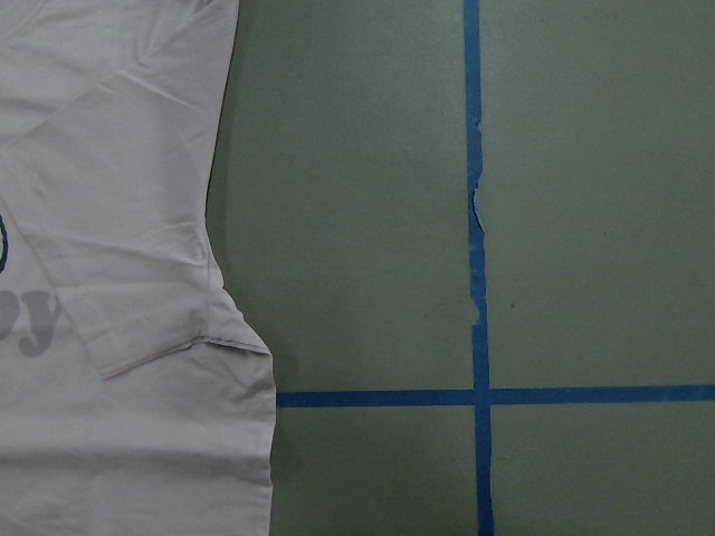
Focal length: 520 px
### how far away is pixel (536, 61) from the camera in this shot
About 338 mm.

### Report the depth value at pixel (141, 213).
About 345 mm.

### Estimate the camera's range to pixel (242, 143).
About 346 mm.

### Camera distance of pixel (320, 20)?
About 348 mm.

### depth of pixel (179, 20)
About 354 mm.

